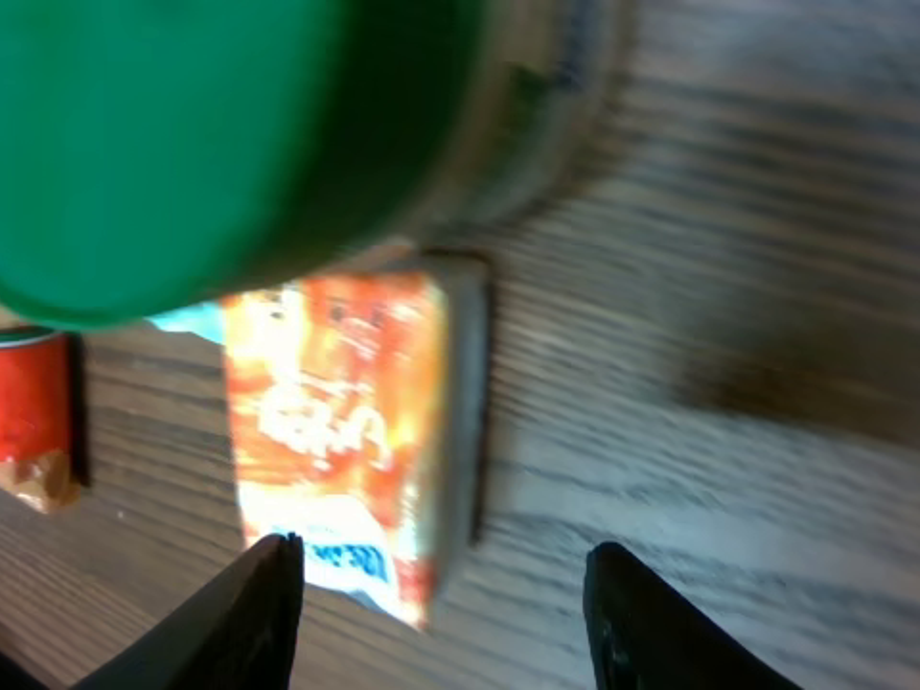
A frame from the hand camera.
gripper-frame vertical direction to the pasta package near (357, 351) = Up.
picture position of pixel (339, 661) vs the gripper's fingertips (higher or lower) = Lower.
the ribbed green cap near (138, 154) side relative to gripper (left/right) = Left.
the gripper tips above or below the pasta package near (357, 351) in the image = Below.
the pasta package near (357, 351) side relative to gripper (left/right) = Left.
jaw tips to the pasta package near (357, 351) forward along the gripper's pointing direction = 3 cm.
